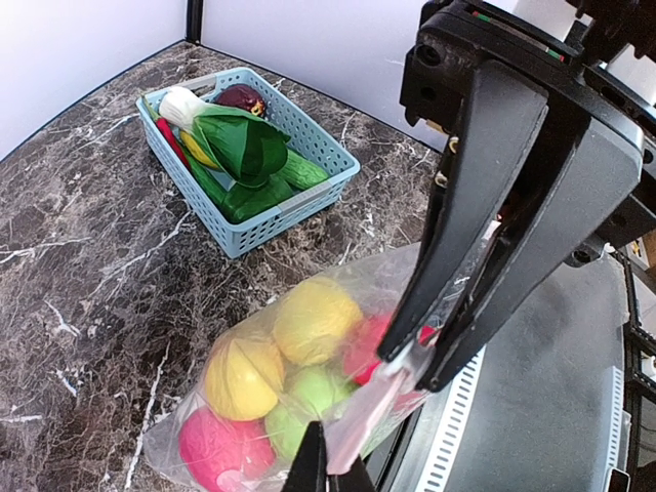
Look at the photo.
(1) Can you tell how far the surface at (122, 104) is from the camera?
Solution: 0.553 m
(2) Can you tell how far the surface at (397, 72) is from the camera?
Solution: 0.658 m
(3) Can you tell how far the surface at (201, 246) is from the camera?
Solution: 0.441 m
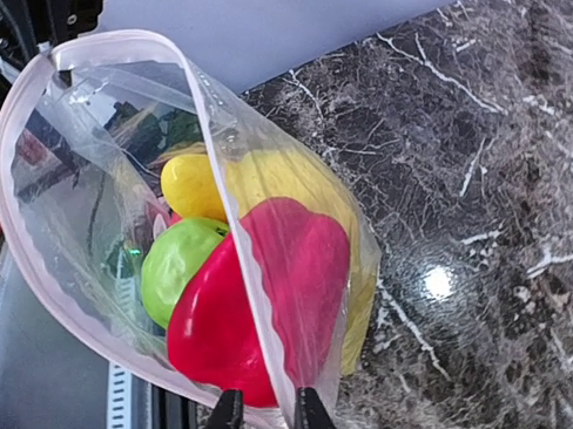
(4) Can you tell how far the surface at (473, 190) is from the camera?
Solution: 0.385 m
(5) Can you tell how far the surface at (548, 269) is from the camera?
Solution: 0.307 m
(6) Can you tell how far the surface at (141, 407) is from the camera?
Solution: 0.392 m
